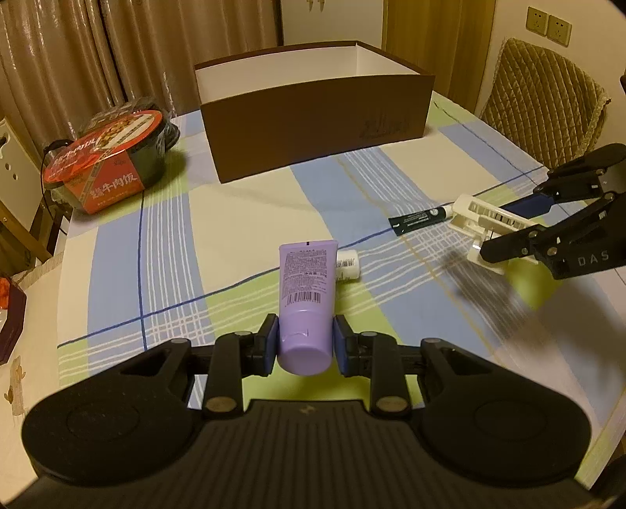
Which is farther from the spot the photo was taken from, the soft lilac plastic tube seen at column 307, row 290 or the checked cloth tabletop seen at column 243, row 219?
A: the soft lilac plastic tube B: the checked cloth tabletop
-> B
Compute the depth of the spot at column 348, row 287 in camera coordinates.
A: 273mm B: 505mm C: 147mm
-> A
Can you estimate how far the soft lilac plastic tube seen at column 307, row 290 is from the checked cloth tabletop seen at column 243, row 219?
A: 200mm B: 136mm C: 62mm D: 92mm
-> A
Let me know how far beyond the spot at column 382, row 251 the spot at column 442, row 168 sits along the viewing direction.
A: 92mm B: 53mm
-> A
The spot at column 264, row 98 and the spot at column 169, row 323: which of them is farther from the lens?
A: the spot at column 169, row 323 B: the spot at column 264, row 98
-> B
